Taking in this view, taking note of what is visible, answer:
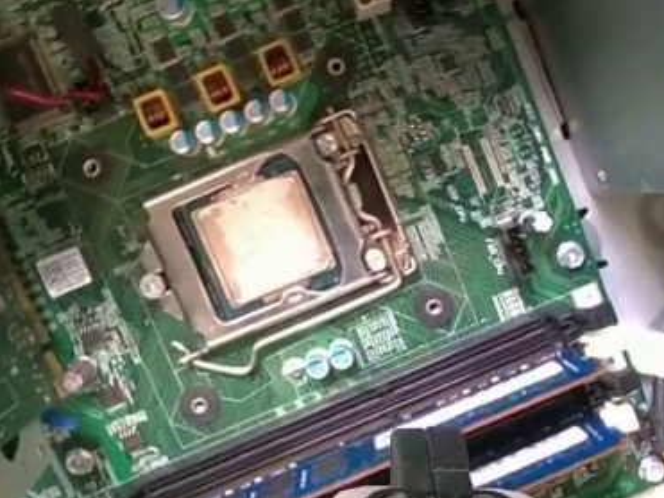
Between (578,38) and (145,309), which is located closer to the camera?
(578,38)

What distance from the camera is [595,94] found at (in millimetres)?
183

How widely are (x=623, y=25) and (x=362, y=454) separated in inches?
4.92

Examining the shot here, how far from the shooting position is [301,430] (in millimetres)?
205

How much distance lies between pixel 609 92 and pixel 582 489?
0.397 ft

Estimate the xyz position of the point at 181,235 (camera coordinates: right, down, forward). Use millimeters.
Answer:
(-42, -4, 201)

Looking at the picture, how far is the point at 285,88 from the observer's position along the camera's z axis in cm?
20.2

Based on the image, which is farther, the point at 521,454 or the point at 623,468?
the point at 623,468

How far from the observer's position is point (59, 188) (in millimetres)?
205

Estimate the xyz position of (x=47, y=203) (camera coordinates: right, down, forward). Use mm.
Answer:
(-81, -13, 205)

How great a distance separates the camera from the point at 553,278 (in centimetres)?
20.7

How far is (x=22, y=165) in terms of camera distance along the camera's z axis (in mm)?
205

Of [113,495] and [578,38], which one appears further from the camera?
[113,495]

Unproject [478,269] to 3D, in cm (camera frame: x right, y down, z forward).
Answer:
(4.3, 0.6, 20.7)

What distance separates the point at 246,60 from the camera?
0.662 ft

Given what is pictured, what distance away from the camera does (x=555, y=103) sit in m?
0.209

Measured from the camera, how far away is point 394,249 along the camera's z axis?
204 mm

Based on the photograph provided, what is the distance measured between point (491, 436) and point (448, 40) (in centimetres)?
11.3

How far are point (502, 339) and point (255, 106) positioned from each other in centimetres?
9.6

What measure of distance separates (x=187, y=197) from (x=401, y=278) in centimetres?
6.5

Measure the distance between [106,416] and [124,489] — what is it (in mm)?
23
